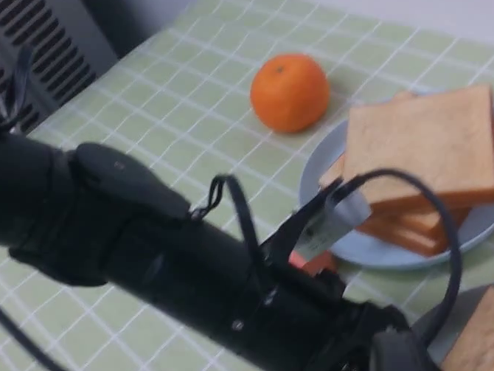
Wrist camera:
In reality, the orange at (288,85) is 0.075 m wide.
